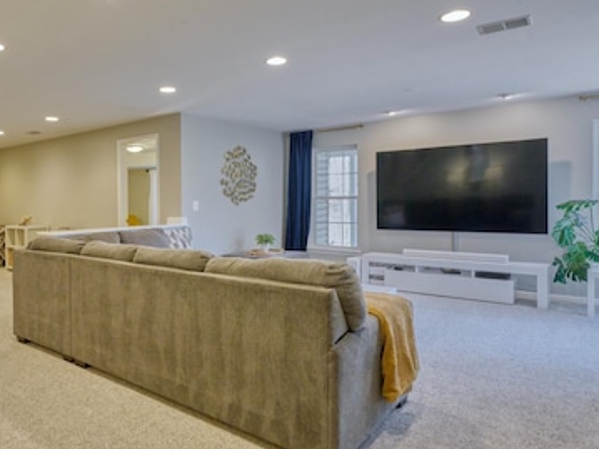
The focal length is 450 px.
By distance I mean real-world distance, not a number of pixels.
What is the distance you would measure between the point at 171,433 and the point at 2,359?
68.0 inches

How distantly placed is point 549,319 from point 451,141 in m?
2.45

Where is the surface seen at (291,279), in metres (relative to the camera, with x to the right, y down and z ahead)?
(-0.06, 0.26, 2.18)

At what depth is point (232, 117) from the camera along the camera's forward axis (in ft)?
19.7

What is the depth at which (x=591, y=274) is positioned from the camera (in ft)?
16.8

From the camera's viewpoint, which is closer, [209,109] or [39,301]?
[39,301]

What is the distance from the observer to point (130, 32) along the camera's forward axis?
274cm

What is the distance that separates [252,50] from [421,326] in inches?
113

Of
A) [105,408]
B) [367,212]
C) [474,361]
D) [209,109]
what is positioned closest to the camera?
[105,408]

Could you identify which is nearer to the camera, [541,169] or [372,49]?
[372,49]

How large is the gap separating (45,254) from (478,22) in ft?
11.2

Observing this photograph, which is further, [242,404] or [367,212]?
[367,212]

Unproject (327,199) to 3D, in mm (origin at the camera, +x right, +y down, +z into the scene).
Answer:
(380, -419, 7469)

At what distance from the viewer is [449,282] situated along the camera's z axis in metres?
5.76

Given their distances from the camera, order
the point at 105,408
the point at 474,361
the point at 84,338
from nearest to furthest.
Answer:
the point at 105,408
the point at 84,338
the point at 474,361

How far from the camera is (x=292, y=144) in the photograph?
24.4 feet

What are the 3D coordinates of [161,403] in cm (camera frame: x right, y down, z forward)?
(-82, 104, 259)

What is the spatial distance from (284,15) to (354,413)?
219cm

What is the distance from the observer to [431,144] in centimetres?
638

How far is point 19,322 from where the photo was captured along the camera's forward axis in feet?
11.2

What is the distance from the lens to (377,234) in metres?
6.85

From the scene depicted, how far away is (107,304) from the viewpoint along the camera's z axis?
9.14ft

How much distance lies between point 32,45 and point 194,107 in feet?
8.01
